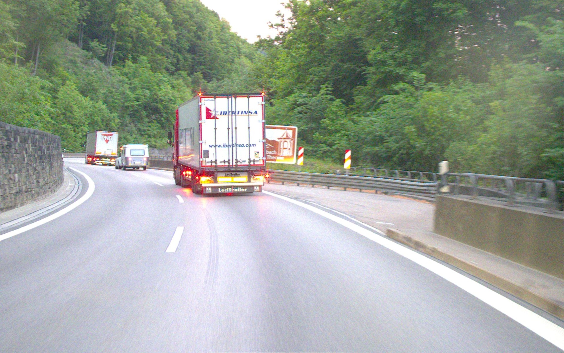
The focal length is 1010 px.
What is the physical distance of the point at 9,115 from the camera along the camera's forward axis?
103ft

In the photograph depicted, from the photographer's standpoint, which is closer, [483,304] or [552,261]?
[483,304]

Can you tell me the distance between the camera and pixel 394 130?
64241mm

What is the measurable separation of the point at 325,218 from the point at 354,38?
56.1 m

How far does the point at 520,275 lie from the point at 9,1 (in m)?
65.5

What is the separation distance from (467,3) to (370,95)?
34.0ft

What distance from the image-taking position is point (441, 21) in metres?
68.7

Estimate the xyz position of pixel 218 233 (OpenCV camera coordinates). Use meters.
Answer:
(-1.27, 1.22, 20.63)

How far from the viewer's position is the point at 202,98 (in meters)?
40.8

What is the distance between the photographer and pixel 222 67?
37171 millimetres

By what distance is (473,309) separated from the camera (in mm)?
10088

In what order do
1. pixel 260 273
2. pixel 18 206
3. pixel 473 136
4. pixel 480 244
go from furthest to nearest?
pixel 473 136
pixel 18 206
pixel 480 244
pixel 260 273

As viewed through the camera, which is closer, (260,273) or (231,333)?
(231,333)

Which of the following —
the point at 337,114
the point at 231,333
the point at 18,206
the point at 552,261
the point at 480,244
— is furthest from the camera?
the point at 337,114

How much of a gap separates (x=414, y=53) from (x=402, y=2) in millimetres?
3583

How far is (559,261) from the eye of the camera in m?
11.7

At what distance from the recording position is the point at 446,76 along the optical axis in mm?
68610

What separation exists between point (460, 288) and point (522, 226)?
2.32 m

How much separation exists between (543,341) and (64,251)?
1016 cm

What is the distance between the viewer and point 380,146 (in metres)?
61.3

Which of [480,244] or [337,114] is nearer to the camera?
[480,244]

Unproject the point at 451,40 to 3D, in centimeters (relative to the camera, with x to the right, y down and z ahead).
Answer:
(1164, -891, 6821)

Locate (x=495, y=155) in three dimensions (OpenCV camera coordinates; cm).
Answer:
(1010, -81, 4722)
